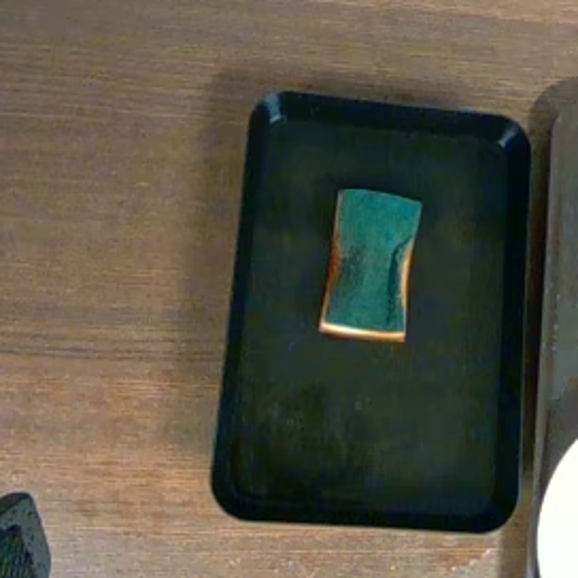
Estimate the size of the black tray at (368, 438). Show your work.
Physical span ~ 28.1 cm
Edge pixels: (363, 523), (386, 105)
Span in the image = sqrt((386 - 363)**2 + (523 - 105)**2) = 419 px
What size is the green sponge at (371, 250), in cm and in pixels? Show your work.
Physical span ~ 9.8 cm
Edge pixels: (361, 339), (379, 191)
Span in the image = sqrt((379 - 361)**2 + (339 - 191)**2) = 149 px
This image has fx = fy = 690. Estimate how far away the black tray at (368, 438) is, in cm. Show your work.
Depth = focal length * physical span / span in the image = 690 * 28.1 / 419 = 46.3 cm
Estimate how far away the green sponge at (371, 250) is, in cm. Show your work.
Depth = focal length * physical span / span in the image = 690 * 9.8 / 149 = 45.4 cm
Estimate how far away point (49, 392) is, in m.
0.440
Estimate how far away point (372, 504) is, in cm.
45.2
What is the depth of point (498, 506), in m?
0.456
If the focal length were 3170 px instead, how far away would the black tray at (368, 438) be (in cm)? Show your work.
Depth = focal length * physical span / span in the image = 3170 * 28.1 / 419 = 212.6 cm
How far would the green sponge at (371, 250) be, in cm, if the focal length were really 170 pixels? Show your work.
Depth = focal length * physical span / span in the image = 170 * 9.8 / 149 = 11.2 cm
